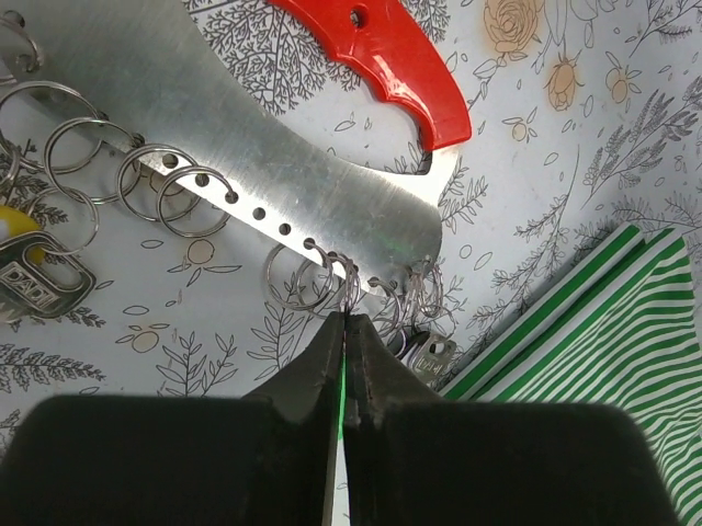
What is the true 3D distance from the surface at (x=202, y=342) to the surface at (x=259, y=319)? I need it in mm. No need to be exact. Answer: Around 20 mm.
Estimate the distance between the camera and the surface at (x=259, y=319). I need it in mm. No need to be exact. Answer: Approximately 151 mm.
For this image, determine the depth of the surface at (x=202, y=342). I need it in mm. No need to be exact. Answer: Roughly 144 mm.
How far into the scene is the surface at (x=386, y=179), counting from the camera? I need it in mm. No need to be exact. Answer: Around 155 mm.
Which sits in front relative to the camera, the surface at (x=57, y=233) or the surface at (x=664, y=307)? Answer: The closer one is the surface at (x=57, y=233).
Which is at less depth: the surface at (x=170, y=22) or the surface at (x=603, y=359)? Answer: Pretty sure it's the surface at (x=170, y=22).
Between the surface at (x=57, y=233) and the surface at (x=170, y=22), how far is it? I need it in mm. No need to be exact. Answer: Roughly 67 mm.
